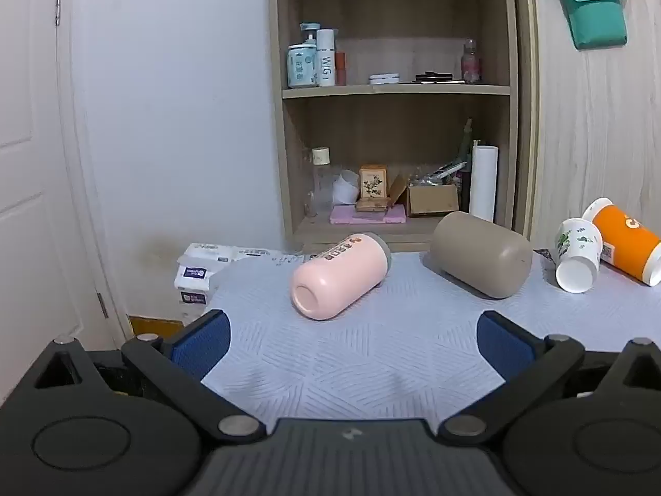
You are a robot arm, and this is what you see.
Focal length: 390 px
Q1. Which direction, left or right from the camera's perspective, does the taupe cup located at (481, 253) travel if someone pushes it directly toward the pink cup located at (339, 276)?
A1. Left

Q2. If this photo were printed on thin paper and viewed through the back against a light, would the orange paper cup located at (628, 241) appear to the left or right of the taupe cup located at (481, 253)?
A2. Left

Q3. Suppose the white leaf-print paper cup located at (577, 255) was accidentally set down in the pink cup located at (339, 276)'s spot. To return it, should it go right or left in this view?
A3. Right

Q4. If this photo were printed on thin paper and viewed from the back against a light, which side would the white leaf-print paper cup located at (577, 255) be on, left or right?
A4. Left

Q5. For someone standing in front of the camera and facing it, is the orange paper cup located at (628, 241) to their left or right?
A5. Left

